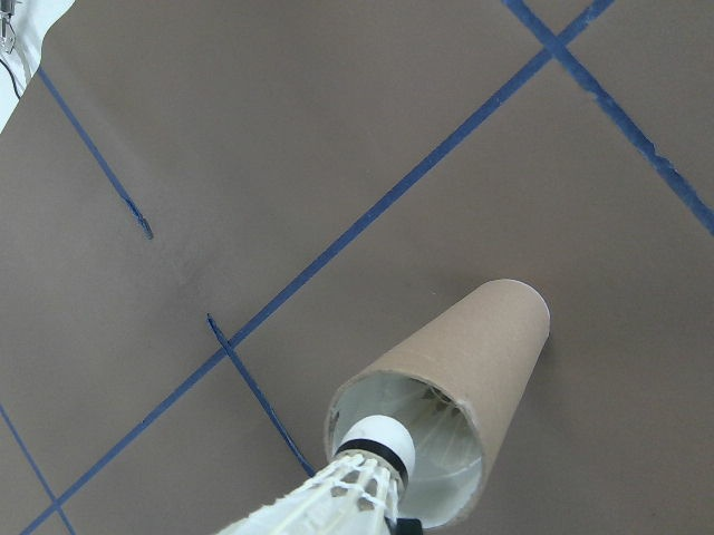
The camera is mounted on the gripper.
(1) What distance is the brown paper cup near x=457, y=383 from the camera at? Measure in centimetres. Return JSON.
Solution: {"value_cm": 19.7}
